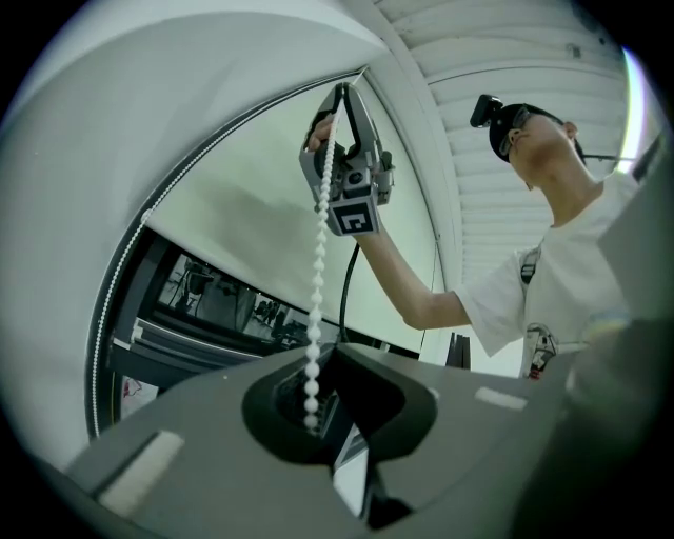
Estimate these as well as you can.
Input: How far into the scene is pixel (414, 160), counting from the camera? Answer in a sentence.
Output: It's 109.1 cm away.
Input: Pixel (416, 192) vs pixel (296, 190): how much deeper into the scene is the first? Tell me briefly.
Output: Close to 80.8 cm.
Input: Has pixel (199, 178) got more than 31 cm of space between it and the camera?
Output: no
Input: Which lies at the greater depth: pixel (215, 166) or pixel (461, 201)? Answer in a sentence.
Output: Pixel (461, 201), it's more distant.
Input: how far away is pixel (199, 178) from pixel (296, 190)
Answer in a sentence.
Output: That's roughly 18.6 cm.
